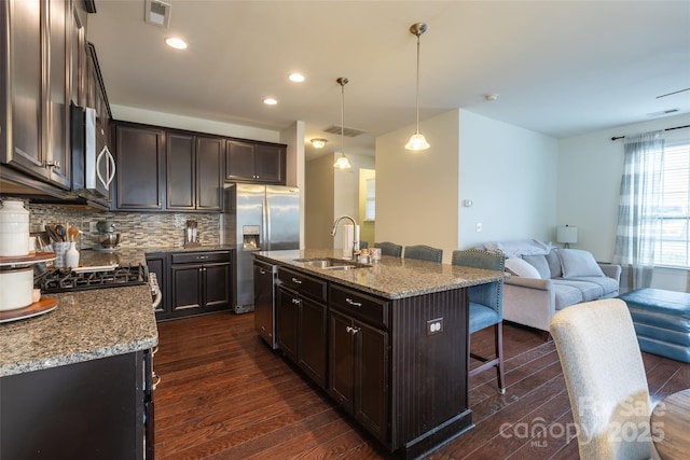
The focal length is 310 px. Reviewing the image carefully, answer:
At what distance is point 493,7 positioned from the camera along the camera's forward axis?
7.14 feet

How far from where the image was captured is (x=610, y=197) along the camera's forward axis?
16.4 feet

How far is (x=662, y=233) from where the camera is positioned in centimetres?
450

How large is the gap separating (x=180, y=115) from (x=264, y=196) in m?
1.72

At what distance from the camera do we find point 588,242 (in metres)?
5.29

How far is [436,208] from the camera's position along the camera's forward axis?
14.4ft

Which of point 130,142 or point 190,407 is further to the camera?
point 130,142

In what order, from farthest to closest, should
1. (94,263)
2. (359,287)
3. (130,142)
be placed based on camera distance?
1. (130,142)
2. (94,263)
3. (359,287)

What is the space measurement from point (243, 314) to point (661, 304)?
184 inches

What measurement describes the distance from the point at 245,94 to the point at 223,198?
1.55 metres

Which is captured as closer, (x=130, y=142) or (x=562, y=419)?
(x=562, y=419)

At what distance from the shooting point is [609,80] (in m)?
3.29

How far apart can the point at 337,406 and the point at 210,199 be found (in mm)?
3388

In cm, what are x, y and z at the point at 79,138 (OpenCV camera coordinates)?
(-128, -44, 149)

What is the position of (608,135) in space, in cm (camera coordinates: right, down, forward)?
(431, -155, 505)

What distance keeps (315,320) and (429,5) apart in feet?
7.75

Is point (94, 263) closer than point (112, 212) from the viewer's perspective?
Yes

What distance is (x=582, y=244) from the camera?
537 centimetres

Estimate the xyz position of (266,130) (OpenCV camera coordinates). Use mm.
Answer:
(-1310, -1662, 5176)

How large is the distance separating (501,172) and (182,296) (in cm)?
485

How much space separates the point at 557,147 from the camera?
5.68m

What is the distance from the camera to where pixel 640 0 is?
211cm

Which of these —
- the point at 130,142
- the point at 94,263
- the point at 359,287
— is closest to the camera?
the point at 359,287
